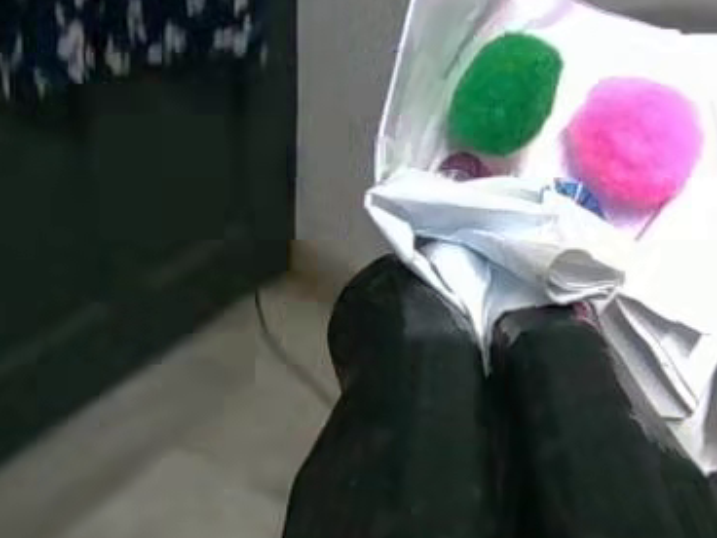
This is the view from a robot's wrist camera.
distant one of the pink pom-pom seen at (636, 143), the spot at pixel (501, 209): the pink pom-pom seen at (636, 143)
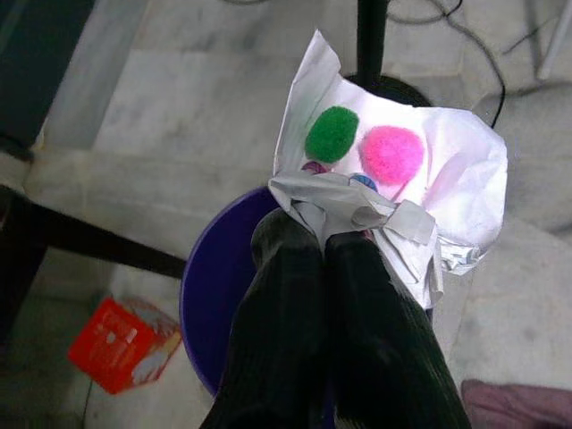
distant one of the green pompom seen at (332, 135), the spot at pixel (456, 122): the spot at pixel (456, 122)
